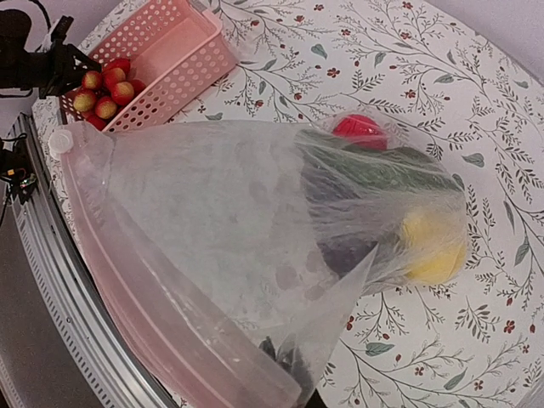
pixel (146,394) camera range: 33.1 centimeters.
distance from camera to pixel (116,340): 36.0 centimeters.
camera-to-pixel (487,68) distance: 30.7 centimeters.
